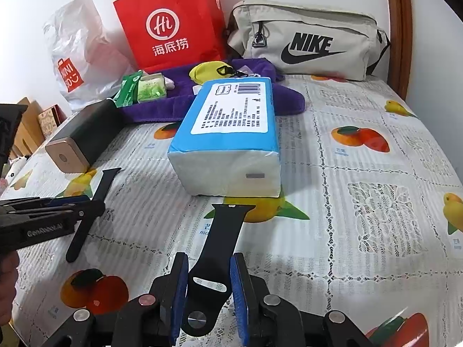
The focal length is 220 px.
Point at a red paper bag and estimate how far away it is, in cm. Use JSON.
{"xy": [170, 25], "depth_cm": 36.3}
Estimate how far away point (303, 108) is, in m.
0.27
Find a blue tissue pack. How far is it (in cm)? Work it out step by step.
Position in the image: (229, 134)
Edge pixels: (170, 143), (277, 135)
Size in the image = √((277 - 170)² + (143 - 135)²) = 107 px
Physical size ≈ 8.6 cm
Distance = focal length · physical size / size in the image = 220 · 8.6 / 107 = 17.7 cm
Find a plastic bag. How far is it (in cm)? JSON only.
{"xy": [75, 53], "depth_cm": 36.4}
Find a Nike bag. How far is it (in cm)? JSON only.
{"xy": [310, 39], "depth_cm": 30.7}
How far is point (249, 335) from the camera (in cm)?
6.1
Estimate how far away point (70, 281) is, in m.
0.17
